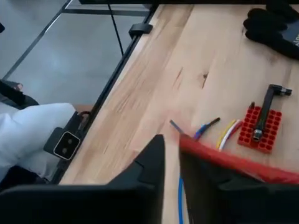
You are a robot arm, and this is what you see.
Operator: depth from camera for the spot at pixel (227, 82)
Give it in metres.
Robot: 0.359
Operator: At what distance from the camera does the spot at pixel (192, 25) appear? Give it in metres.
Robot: 0.454
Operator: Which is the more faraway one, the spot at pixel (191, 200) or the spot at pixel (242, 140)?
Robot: spot at pixel (242, 140)
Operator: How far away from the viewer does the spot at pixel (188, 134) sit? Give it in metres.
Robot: 0.332
